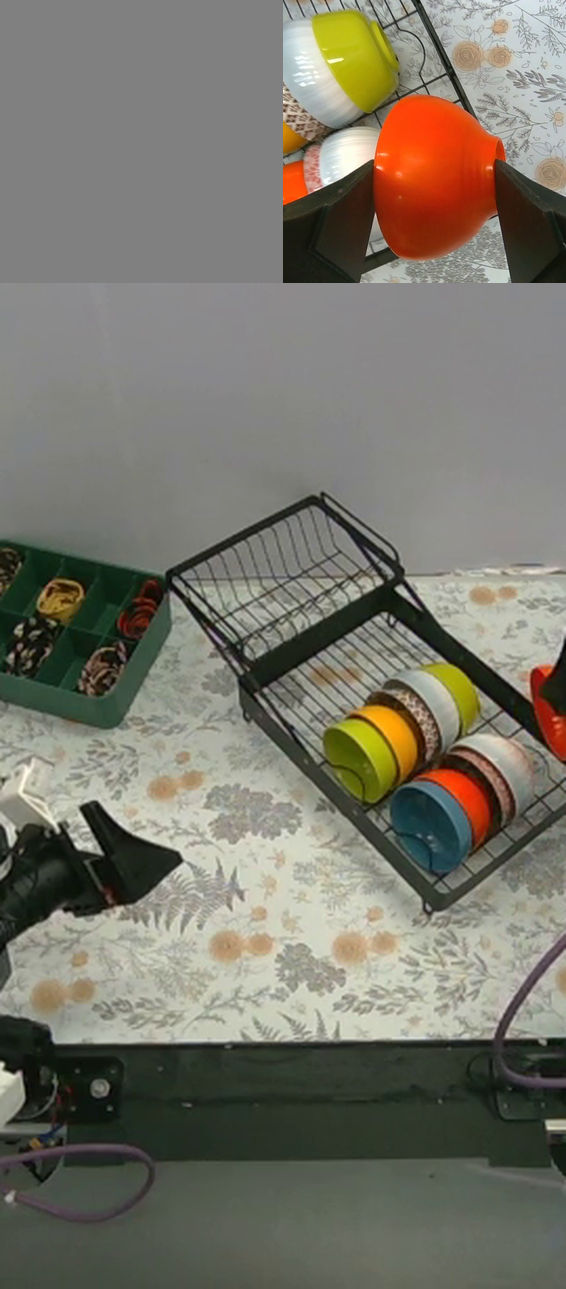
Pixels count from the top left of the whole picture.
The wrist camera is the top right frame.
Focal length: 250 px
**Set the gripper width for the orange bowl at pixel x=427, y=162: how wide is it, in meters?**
0.066 meters.

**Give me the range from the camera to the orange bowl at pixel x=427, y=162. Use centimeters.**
12.8 centimeters.

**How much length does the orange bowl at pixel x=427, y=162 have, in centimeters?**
9.3 centimeters.

